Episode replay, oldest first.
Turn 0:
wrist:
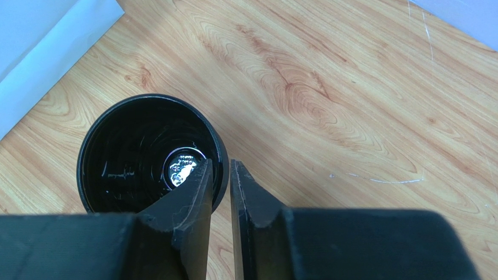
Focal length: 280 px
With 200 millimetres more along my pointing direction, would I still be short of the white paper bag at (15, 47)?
Nope
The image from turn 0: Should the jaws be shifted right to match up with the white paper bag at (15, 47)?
Nope
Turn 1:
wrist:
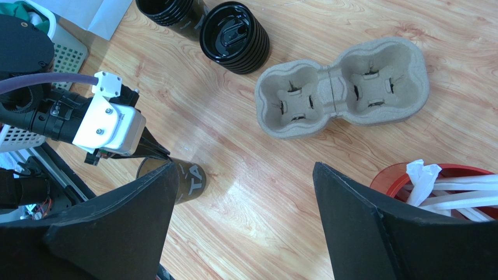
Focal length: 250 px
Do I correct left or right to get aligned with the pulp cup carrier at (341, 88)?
Right
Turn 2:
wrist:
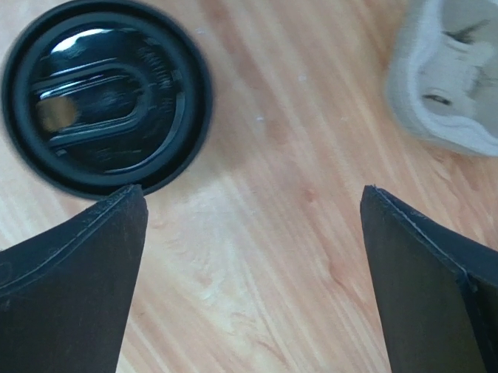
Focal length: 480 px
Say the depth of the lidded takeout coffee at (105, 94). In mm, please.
195 millimetres
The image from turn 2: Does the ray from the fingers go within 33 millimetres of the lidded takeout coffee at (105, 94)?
Nope
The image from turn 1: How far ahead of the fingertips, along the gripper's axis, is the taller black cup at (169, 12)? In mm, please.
300 millimetres
